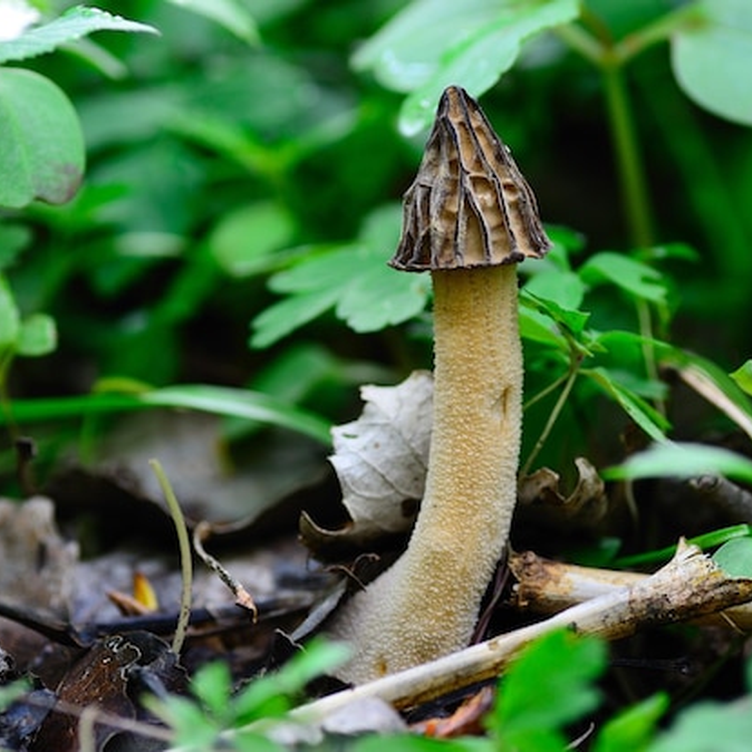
**Question:** What does the mushroom cap located at (468, 198) measure across?
a: 31 millimeters
b: 54 millimeters
**Answer:** a

**Question:** Let me know the length of the morel mushroom.
a: 48 millimeters
b: 100 millimeters
c: 208 millimeters
**Answer:** b

**Question:** Which has the larger depth value, the green leaf located at (78, 412) or the morel mushroom?
a: the green leaf
b: the morel mushroom
**Answer:** a

